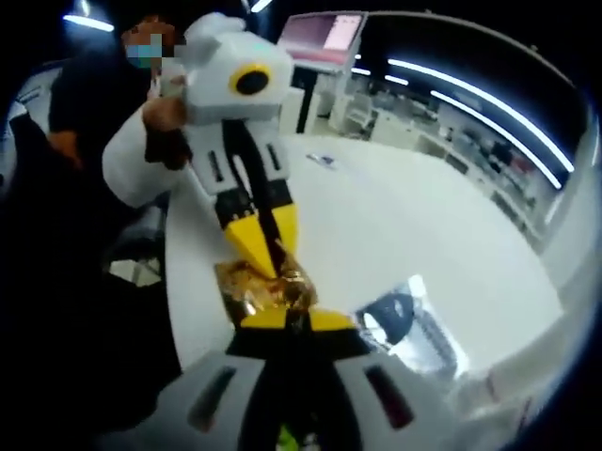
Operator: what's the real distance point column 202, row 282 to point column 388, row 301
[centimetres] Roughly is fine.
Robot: 15
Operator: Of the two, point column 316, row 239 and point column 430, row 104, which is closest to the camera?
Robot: point column 316, row 239
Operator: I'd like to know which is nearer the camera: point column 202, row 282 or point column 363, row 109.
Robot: point column 202, row 282
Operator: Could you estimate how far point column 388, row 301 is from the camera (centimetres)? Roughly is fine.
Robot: 14
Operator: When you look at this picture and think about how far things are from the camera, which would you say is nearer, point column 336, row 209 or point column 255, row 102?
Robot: point column 255, row 102
